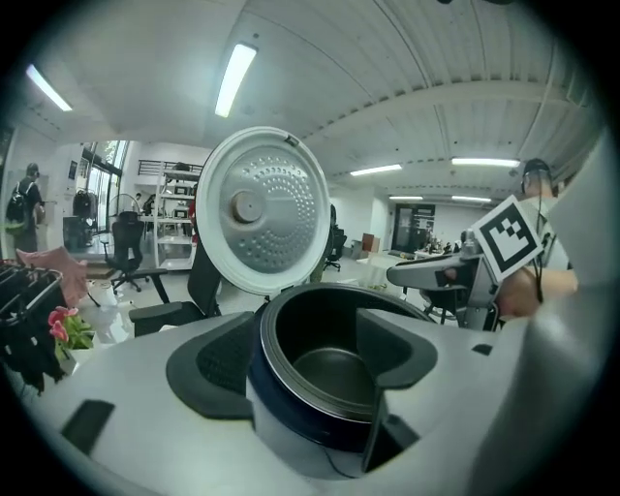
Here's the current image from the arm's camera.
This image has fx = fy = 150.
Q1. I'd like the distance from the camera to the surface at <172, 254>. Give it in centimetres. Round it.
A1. 257 cm.

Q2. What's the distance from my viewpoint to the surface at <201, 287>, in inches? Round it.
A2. 30 in.

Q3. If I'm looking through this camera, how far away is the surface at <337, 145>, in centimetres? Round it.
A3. 281 cm.

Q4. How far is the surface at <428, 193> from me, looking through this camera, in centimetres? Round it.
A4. 430 cm.

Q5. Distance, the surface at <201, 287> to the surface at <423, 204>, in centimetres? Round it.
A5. 705 cm.

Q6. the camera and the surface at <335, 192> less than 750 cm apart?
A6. Yes.

